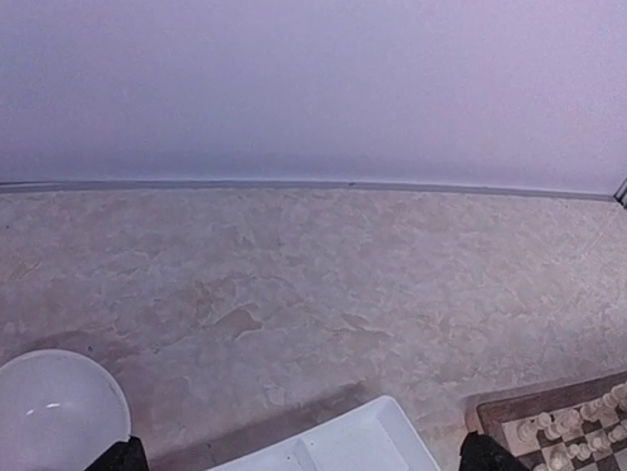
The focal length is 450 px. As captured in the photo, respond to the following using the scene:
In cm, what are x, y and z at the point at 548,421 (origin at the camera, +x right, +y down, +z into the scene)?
(21.8, 16.9, 34.8)

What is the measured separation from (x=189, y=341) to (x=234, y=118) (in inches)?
10.57

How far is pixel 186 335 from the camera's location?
374 mm

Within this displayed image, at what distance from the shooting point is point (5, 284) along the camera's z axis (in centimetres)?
36.1

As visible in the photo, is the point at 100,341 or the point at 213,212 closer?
the point at 100,341

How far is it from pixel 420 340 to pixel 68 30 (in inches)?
18.85

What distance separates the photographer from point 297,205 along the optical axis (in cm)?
53.2

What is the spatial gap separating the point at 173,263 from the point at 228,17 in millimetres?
260

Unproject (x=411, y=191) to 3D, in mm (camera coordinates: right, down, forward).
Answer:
(137, -61, 608)

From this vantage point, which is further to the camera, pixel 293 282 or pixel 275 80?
pixel 275 80

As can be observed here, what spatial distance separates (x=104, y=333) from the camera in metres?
0.35

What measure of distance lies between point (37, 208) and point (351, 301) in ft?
1.20

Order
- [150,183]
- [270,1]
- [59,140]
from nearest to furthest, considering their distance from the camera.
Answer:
[270,1] < [59,140] < [150,183]

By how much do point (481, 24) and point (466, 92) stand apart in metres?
0.10

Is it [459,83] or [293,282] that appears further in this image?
[459,83]

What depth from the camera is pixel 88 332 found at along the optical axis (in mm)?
351

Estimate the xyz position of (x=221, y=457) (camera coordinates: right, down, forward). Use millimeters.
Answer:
(-69, 168, 304)

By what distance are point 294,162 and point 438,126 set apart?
20.4 cm

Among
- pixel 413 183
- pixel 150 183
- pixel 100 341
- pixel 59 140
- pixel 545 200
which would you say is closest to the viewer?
pixel 100 341

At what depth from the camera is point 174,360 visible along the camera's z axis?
1.159 ft

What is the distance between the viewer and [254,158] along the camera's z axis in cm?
55.5

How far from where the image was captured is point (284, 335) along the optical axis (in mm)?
397

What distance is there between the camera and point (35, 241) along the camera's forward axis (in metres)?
0.41
